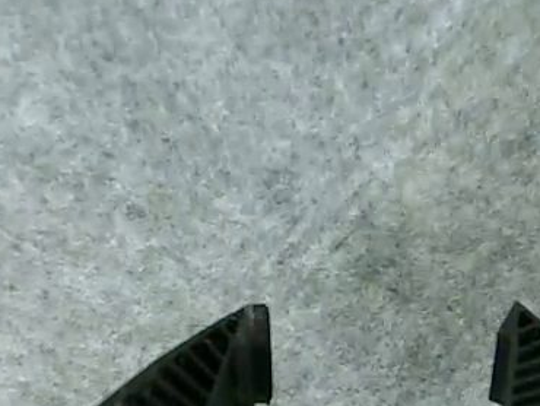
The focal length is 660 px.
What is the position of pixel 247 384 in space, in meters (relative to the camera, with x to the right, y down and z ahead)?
(-0.004, 0.033, 0.120)

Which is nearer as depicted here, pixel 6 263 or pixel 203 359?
pixel 203 359

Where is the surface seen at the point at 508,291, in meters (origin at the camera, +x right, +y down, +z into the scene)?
(0.060, 0.022, 0.164)

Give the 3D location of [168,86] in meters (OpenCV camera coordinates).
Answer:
(-0.023, -0.026, 0.150)

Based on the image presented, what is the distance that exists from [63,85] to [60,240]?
0.123ft

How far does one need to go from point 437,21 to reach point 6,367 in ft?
0.45

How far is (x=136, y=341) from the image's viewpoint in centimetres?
17.3

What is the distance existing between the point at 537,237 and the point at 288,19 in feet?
0.26

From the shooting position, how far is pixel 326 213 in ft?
0.52

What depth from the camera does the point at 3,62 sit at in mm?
150

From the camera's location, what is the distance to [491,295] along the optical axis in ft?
0.54

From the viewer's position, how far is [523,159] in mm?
152

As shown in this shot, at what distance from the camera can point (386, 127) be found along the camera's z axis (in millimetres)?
151

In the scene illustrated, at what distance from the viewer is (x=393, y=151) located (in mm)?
153

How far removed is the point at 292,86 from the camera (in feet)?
0.49

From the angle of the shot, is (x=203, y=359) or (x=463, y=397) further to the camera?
(x=463, y=397)

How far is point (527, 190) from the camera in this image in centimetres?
15.5

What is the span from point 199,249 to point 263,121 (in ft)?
0.12

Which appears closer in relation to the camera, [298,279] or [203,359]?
[203,359]

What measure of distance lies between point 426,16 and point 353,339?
8.0 centimetres

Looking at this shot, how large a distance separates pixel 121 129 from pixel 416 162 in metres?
0.07
